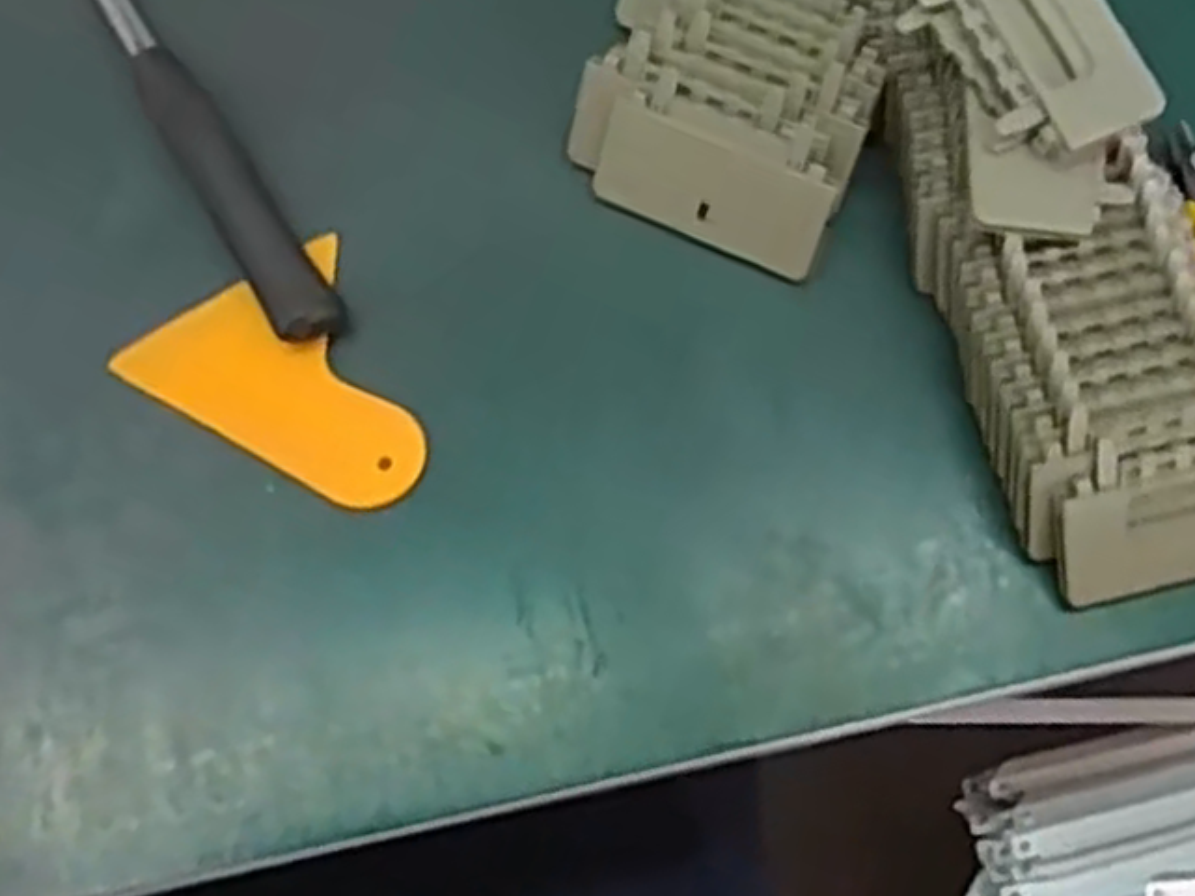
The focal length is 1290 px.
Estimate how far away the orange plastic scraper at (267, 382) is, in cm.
44.2
